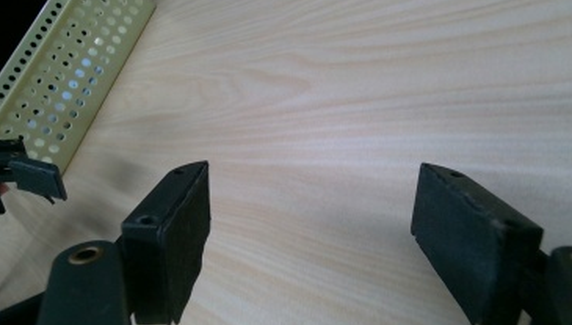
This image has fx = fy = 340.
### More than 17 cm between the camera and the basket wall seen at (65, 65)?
Yes.

